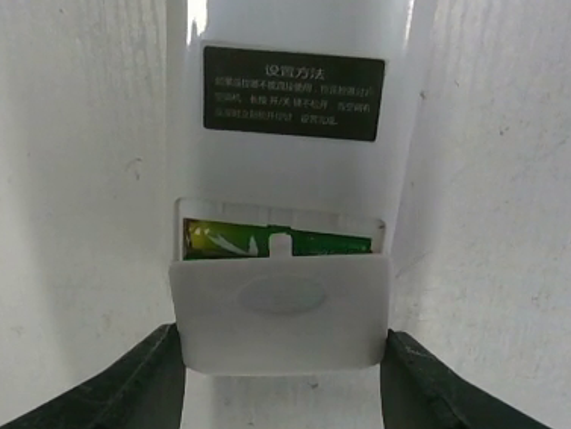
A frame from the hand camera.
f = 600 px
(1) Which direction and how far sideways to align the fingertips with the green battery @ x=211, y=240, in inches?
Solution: left 0.6 in
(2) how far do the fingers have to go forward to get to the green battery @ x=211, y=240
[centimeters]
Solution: 1.1 cm
